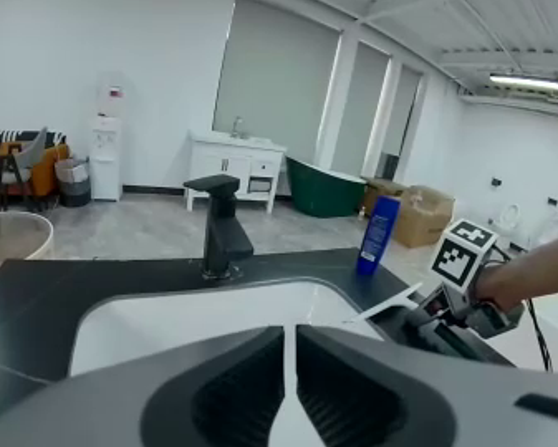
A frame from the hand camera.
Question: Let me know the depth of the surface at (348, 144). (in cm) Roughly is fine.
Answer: 353 cm, roughly.

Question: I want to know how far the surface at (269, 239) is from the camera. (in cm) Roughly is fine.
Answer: Depth: 228 cm.

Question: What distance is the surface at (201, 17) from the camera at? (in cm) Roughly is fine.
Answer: 208 cm from the camera.

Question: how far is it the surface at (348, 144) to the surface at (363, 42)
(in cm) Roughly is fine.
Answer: Best guess: 150 cm.

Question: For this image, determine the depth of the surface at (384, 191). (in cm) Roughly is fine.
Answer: Roughly 308 cm.

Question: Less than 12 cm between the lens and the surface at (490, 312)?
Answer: no

